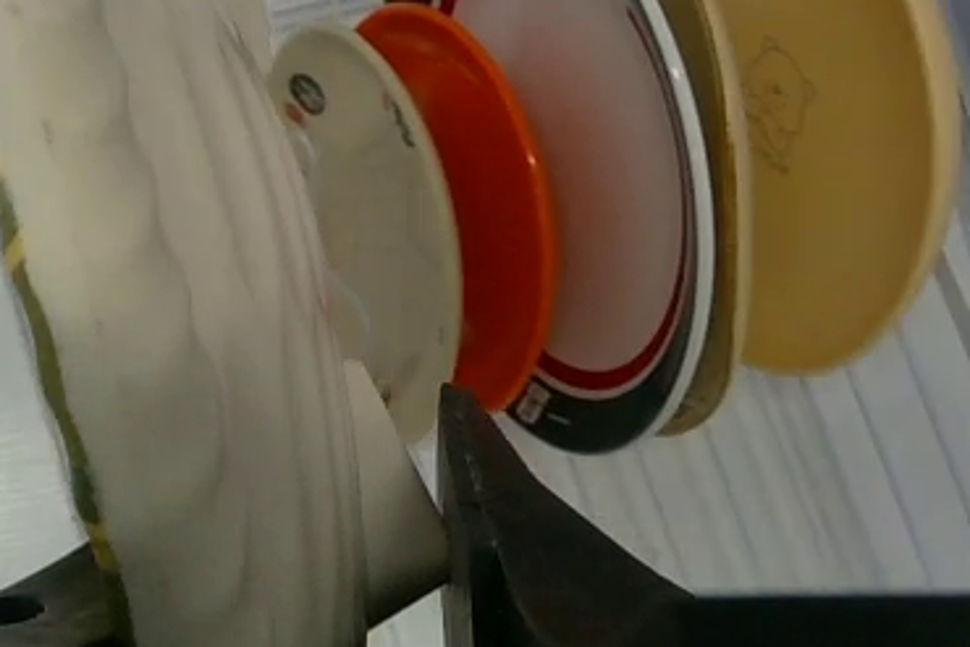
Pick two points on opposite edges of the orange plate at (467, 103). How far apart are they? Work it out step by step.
Actual span ≈ 12.4 cm
Edges: (425, 5), (527, 376)
Span in pixels = sqrt((527 - 425)^2 + (376 - 5)^2) = 385 px
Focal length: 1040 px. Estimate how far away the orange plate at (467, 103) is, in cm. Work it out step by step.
Depth = focal length * actual span / span in pixels = 1040 * 12.4 / 385 = 33.5 cm
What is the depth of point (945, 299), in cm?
49.0
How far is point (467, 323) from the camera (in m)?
0.345
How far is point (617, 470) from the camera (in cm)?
44.4
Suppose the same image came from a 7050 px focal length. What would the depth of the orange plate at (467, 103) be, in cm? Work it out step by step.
Depth = focal length * actual span / span in pixels = 7050 * 12.4 / 385 = 227.1 cm
